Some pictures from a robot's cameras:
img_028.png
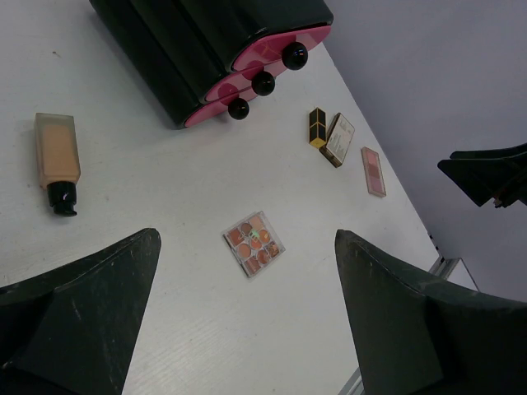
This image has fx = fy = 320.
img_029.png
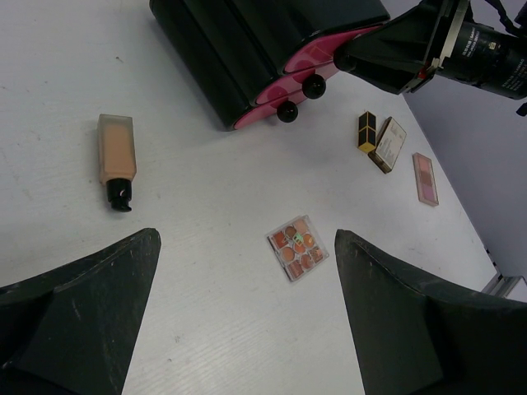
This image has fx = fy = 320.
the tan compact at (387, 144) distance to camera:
23.6 inches.
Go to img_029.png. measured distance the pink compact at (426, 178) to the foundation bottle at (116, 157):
22.6 inches.
